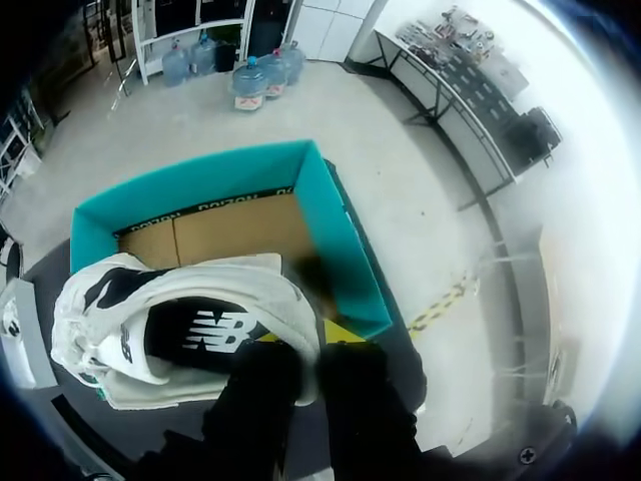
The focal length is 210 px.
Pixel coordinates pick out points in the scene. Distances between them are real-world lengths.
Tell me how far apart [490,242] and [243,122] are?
2.774 meters

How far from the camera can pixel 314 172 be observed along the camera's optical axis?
314 millimetres

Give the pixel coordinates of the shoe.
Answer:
[181, 332]

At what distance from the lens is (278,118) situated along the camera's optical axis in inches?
58.83

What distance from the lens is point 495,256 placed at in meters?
1.779

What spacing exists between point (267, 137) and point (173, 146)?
28.82 inches

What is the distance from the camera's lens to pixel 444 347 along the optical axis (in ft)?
4.261

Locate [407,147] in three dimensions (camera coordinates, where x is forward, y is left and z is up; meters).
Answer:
(1.803, -0.924, 0.941)

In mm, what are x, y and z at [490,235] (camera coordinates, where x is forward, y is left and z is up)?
(1842, -2068, 80)

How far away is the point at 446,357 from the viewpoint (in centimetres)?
127.9

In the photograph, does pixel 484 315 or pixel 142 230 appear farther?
pixel 484 315

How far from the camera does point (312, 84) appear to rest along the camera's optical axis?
1760 millimetres

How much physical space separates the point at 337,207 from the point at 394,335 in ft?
0.991

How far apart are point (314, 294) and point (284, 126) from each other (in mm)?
1511

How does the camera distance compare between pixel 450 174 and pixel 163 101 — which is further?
pixel 450 174

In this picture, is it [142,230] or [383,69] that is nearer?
[142,230]

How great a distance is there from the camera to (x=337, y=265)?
33.2cm

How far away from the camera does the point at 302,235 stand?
1.326ft

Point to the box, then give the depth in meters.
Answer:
(341, 252), 0.307 meters
